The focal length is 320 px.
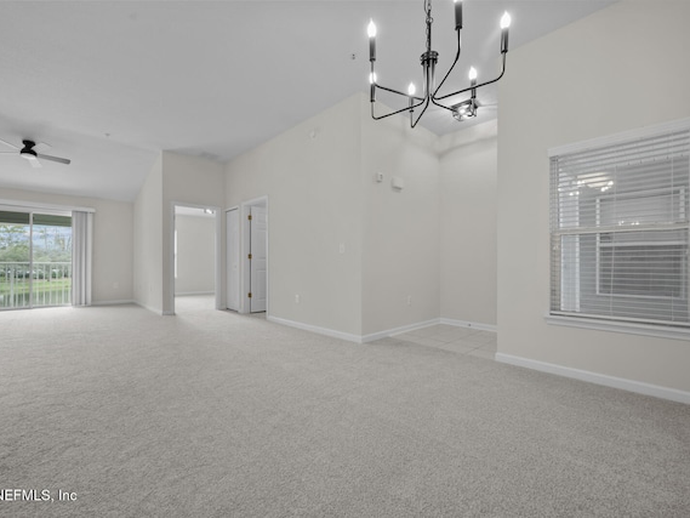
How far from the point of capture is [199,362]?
3035 millimetres

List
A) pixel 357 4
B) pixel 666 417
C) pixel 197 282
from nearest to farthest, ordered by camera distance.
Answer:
pixel 666 417 < pixel 357 4 < pixel 197 282

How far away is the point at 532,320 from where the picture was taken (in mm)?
2935

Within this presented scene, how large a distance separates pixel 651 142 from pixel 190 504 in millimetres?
3555

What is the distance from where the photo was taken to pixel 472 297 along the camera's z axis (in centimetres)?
475

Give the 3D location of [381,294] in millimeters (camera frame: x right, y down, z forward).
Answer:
(447, 442, 4067)

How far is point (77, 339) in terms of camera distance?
12.8 feet

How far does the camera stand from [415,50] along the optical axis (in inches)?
118

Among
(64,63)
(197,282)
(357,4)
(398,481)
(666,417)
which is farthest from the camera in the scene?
(197,282)

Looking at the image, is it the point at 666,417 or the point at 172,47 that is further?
the point at 172,47

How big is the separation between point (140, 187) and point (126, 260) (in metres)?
1.84

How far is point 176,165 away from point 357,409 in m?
5.41

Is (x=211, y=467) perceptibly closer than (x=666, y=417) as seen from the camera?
Yes

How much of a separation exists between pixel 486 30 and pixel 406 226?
7.46ft

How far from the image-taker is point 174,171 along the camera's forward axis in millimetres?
5626

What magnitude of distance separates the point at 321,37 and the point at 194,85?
165 cm

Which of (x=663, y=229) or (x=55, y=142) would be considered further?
(x=55, y=142)

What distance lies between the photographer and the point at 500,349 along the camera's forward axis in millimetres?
3135

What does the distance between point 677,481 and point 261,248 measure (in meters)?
5.59

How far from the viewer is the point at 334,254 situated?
4.13m

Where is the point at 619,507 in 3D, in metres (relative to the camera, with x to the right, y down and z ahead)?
(1.07, 0.98, 1.31)

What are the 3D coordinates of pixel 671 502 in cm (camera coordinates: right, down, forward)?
(131, 98, 134)

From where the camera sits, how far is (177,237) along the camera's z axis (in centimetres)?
876
